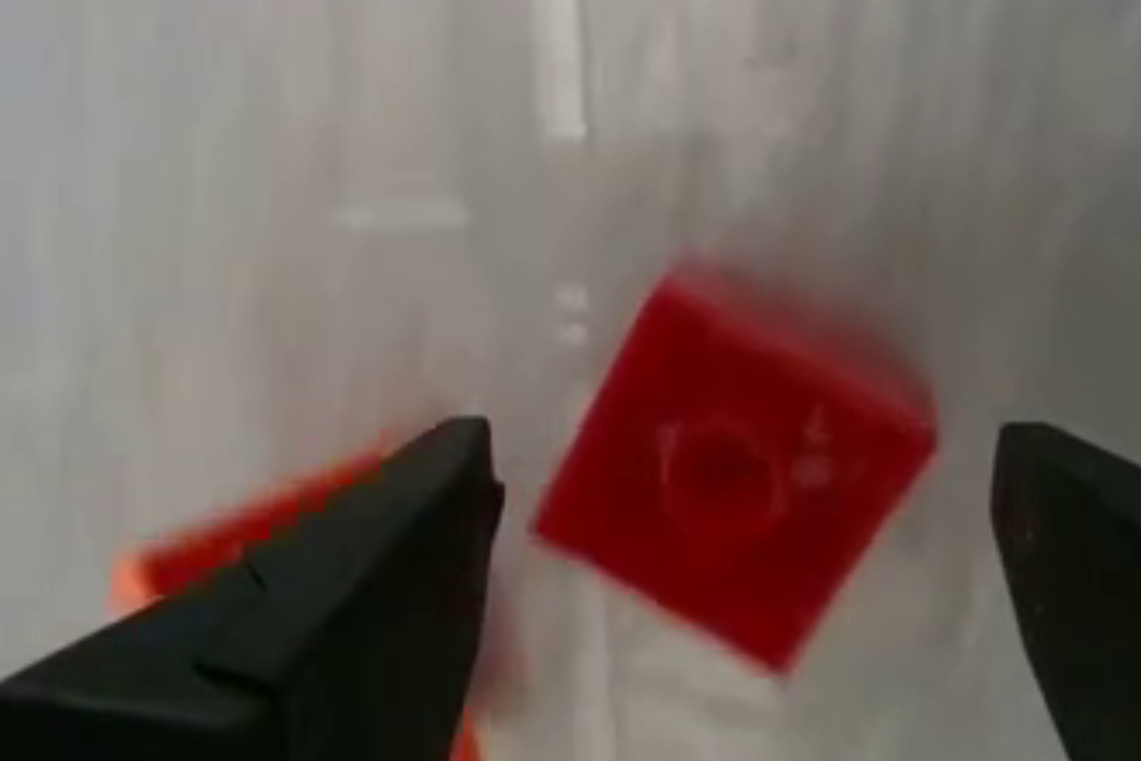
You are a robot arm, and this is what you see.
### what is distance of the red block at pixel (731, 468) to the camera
roughly 11.8 cm

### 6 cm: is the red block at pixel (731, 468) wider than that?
no

